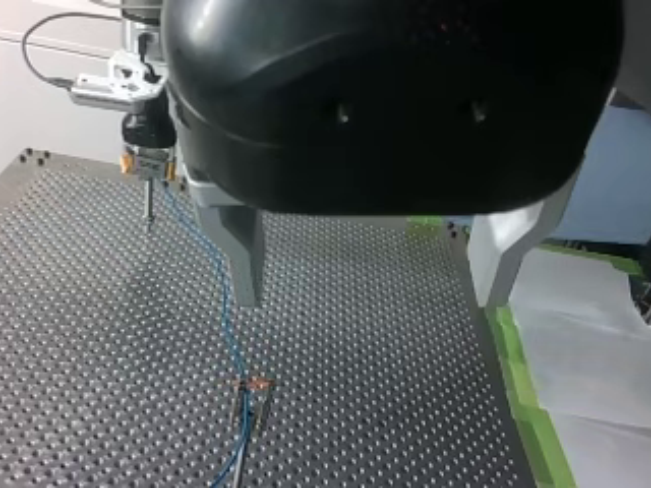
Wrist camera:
3D dist the small clip at (253,387) to the surface at (542,249): 68 cm
3D dist the surface at (37,114) to the surface at (112,194): 68 cm
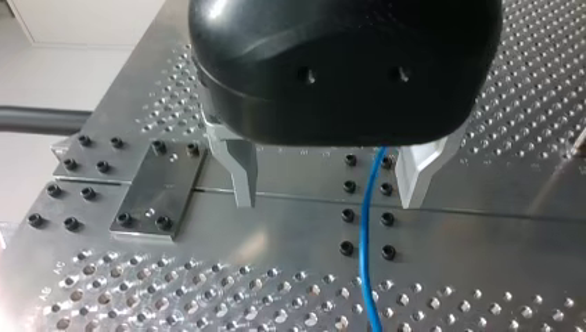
3D dist the surface at (495,281) to the small bolted plate at (160,192): 26 cm
3D dist the surface at (6,205) to the surface at (42,57): 74 cm
